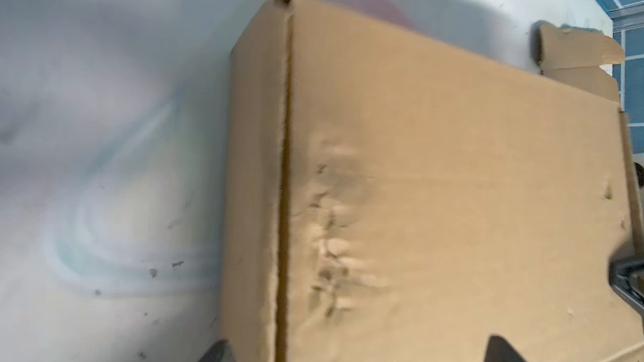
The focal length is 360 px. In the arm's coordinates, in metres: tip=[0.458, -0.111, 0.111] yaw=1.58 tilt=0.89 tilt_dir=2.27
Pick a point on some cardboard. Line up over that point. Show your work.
Cardboard: at (432, 214)
Spot straight below the gripper: (285, 319)
Error right in the image ≈ 0.070 m
Error up in the image ≈ 0.025 m
Image right, in the arm's axes = (cos(yaw), sin(yaw)) = (cos(1.58), sin(1.58)) = (-0.009, 1.000)
Image up, in the arm's axes = (-sin(yaw), cos(yaw)) = (-1.000, -0.009)
Move = error right × image right + error up × image up = 0.070 × (-0.009, 1.000) + 0.025 × (-1.000, -0.009) = (-0.026, 0.070) m
New position = tip + move = (0.458, -0.111) + (-0.026, 0.070) = (0.432, -0.041) m
Distance to move = √((-0.026)² + 0.070²) = 0.075 m
Lined up already (within 0.02 m)? 0.075 ≥ 0.02, so no
